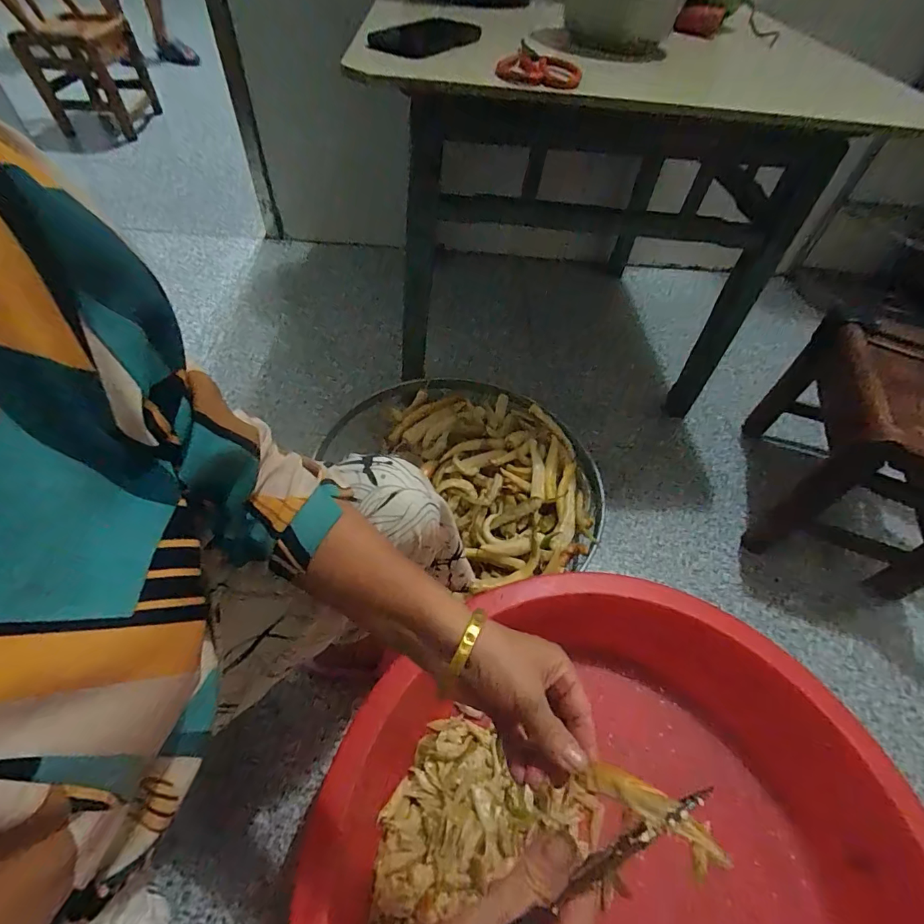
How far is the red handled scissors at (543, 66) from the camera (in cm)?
55.5
